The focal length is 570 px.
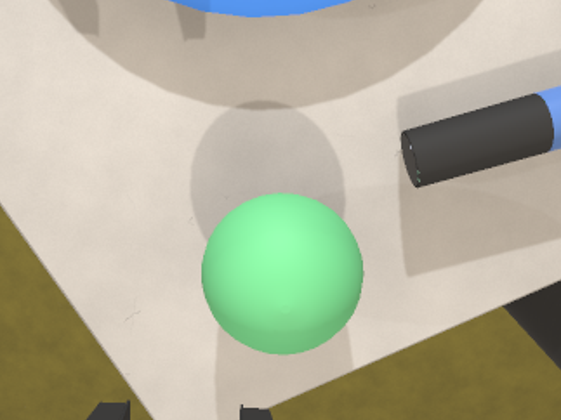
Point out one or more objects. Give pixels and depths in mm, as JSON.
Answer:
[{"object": "ball", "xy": [282, 273], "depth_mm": 172}, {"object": "battery", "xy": [516, 129], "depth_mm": 197}]

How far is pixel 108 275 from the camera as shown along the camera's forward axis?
22.8cm

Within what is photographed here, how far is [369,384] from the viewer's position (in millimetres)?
1228

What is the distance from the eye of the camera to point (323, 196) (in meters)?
0.22

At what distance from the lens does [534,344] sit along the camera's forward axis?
3.987ft

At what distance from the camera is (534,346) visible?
1216 millimetres

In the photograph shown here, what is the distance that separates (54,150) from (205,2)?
79 mm

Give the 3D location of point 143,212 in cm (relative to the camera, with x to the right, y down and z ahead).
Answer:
(-5.4, 0.1, 22.1)

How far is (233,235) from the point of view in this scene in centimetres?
18.1

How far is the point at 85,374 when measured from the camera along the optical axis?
119.4 centimetres

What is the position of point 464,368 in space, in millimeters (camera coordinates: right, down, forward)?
(391, 342, 1226)

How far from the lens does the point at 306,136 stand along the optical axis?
0.21m
